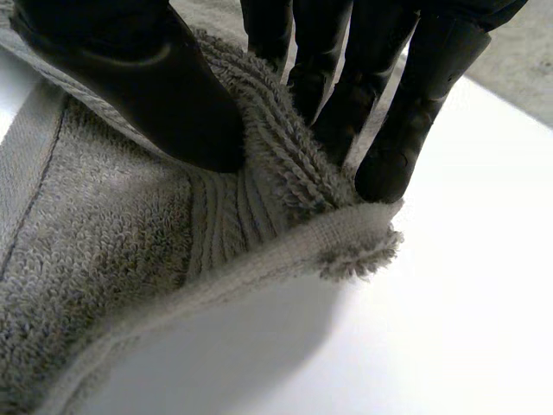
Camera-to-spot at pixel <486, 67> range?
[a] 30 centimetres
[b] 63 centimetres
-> [b] 63 centimetres
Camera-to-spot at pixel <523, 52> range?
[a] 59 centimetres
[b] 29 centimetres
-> [a] 59 centimetres
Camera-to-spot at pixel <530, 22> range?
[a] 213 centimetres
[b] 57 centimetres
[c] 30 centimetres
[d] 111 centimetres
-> [b] 57 centimetres
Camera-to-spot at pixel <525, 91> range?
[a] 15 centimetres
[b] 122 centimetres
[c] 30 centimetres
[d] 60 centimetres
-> [d] 60 centimetres
